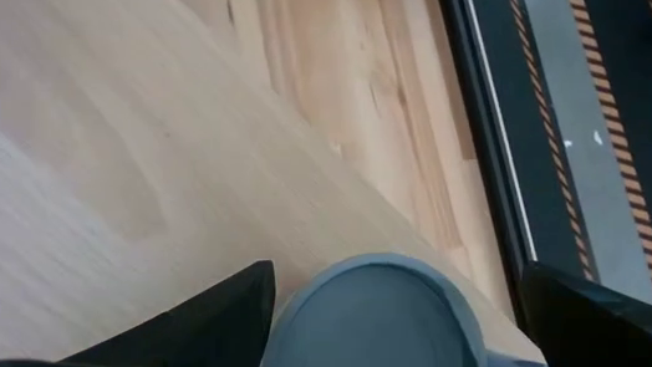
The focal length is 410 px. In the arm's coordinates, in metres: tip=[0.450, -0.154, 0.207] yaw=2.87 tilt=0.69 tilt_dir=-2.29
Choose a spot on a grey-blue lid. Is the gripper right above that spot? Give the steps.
Grey-blue lid: pixel (373, 365)
Spot straight below the gripper: (395, 276)
Offset right in the picture ≈ -0.005 m
Offset up in the picture ≈ -0.024 m
Picture right, in the arm's axes = (cos(yaw), sin(yaw)) = (cos(2.87), sin(2.87)) = (-0.963, 0.268)
Picture up, in the arm's axes = (-sin(yaw), cos(yaw)) = (-0.268, -0.963)
Move = offset right × picture right + offset up × picture up = -0.005 × (-0.963, 0.268) + (-0.024) × (-0.268, -0.963) = (0.011, 0.022) m
Goal = tip + move = (0.450, -0.154) + (0.011, 0.022) = (0.461, -0.132) m
Distance to move = √(0.011² + 0.022²) = 0.025 m
Lined up (within 0.02 m)? 0.025 ≥ 0.02, so no
